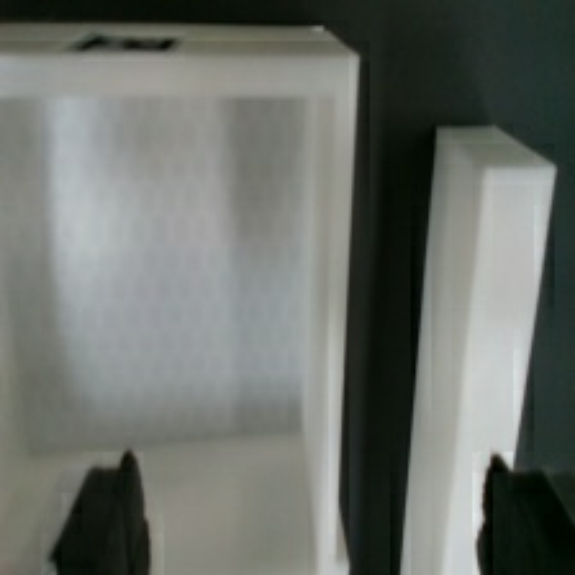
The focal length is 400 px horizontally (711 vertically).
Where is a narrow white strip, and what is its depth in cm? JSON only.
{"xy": [489, 334], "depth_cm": 11.9}
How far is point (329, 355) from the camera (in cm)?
10.0
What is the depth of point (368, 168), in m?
0.135
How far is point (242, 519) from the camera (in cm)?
12.6
